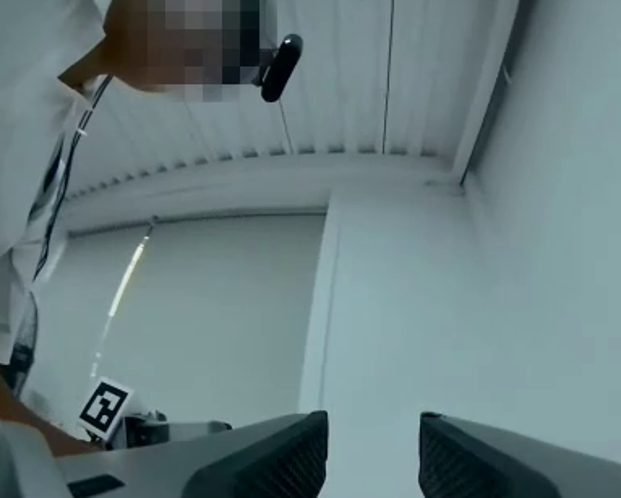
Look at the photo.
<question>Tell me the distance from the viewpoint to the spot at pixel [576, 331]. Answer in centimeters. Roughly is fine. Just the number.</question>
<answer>51</answer>
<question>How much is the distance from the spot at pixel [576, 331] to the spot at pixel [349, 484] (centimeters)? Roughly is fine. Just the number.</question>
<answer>112</answer>
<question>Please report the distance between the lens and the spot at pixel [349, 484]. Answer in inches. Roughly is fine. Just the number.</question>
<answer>29</answer>
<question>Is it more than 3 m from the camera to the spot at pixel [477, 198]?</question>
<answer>nope</answer>
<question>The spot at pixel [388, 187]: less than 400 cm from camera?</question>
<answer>yep</answer>
